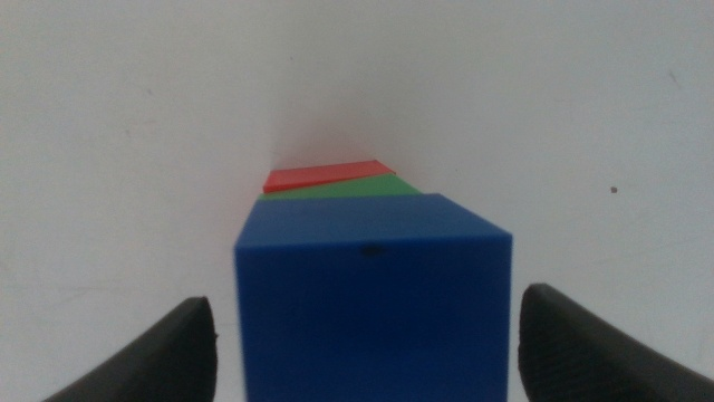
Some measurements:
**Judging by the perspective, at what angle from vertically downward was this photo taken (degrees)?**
12 degrees.

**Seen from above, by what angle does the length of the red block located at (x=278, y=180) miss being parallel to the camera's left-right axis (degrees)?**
7 degrees.

